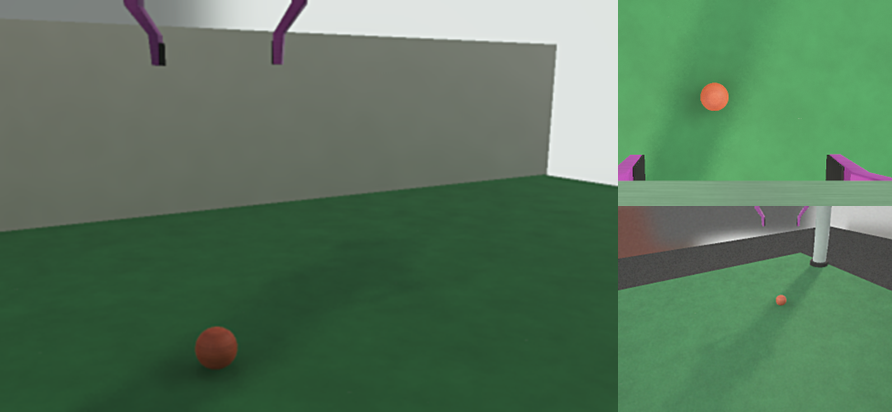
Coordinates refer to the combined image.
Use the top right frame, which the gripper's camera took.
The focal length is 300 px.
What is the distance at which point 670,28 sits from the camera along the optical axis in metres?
0.374

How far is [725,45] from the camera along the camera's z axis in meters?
0.388

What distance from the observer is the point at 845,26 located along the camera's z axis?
1.336ft

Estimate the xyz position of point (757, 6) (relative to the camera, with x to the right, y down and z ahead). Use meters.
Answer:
(0.002, -0.125, 0.386)

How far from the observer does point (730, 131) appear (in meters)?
0.407

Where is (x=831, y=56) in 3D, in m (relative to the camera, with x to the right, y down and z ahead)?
(0.100, -0.062, 0.411)

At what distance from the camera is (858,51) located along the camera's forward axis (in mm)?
415

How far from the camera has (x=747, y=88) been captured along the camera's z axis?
0.401 m

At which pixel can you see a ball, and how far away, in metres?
(714,96), 0.360 metres

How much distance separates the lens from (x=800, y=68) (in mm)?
407

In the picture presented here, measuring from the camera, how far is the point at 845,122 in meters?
0.428
